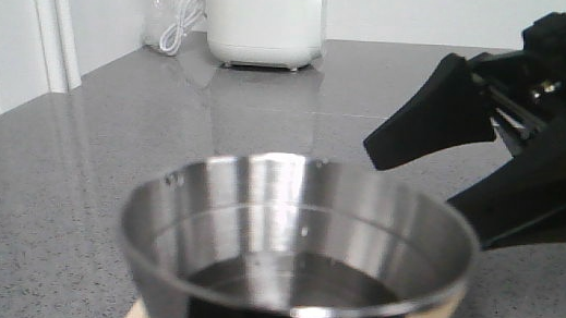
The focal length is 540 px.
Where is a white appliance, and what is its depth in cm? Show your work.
Position in the image: (266, 17)
Opposite edges: (208, 21), (325, 21)
Apparent size = 325 - 208 = 117 px
Real size ≈ 20.3 cm
Distance from the camera = focal length · real size / apparent size = 540 · 20.3 / 117 = 93.7 cm
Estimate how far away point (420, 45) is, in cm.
121.8
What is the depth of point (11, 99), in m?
0.707
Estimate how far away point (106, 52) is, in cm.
93.9
